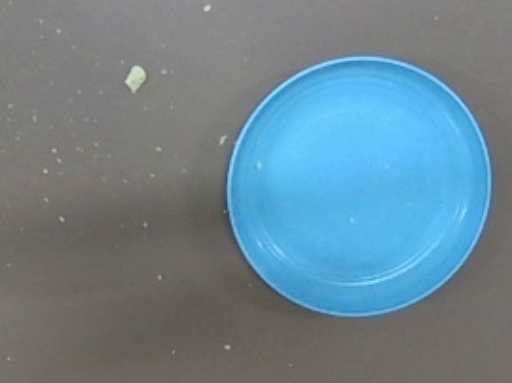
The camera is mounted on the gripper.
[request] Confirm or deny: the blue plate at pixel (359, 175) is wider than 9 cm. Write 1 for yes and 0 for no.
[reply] 1
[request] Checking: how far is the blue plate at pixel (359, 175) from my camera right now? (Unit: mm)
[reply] About 565 mm.
